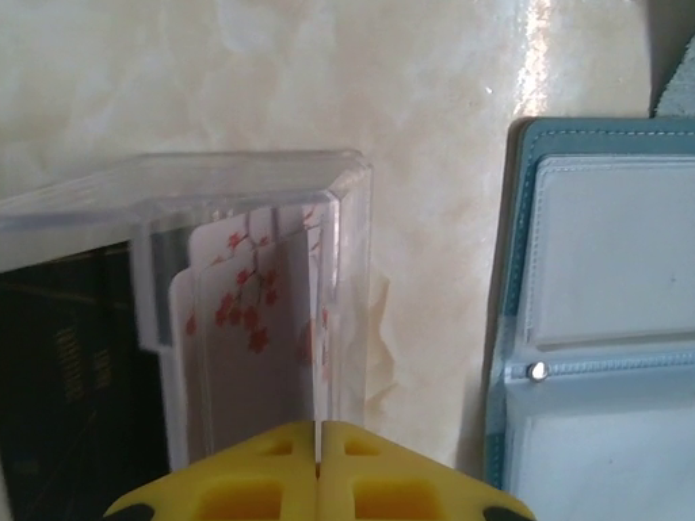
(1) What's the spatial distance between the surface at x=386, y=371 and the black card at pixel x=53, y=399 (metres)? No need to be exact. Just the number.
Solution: 0.10
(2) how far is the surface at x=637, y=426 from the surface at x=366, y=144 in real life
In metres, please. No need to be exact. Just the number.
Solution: 0.12
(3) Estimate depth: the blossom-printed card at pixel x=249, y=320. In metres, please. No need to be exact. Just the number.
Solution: 0.11
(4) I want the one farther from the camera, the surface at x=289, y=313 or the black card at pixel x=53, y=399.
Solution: surface at x=289, y=313
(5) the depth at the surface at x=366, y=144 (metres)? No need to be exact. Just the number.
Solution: 0.14
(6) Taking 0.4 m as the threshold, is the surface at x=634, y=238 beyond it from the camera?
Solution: No
